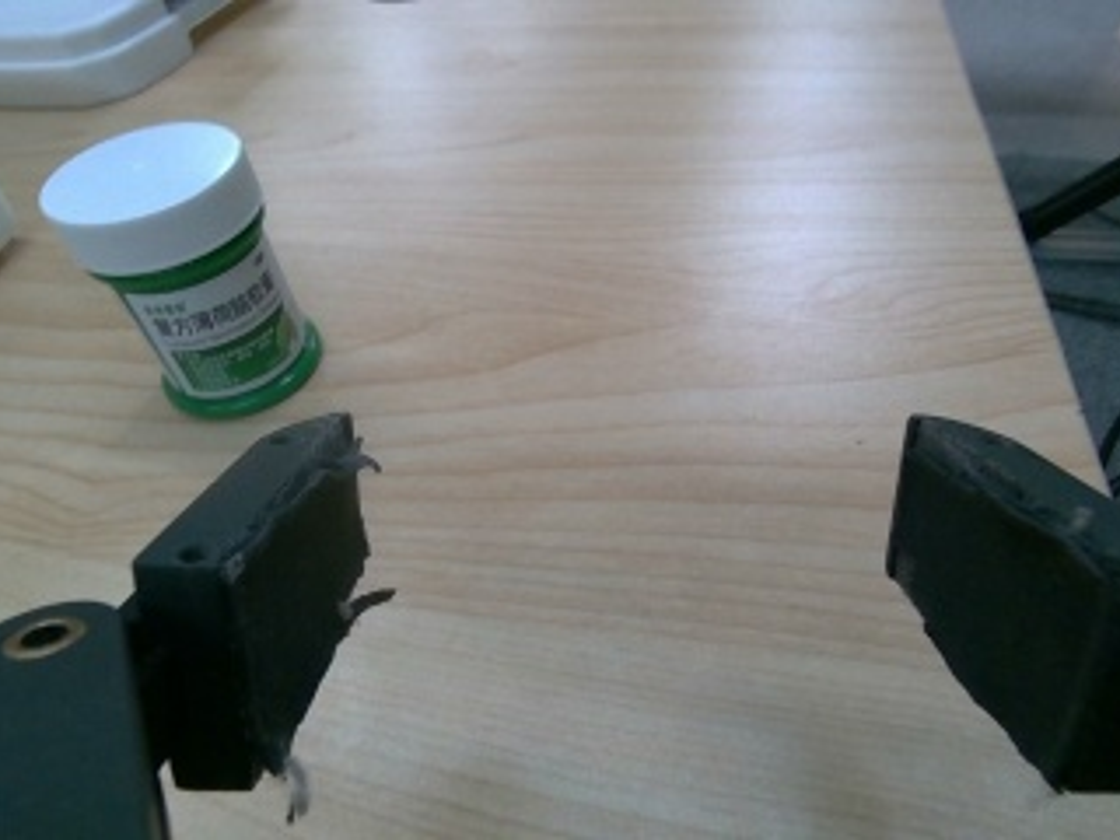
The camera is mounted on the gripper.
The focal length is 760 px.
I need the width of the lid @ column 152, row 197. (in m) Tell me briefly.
From the image, the width of the lid @ column 152, row 197 is estimated at 0.037 m.
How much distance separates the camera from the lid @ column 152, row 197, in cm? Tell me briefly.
The range from the camera to the lid @ column 152, row 197 is 14.6 cm.
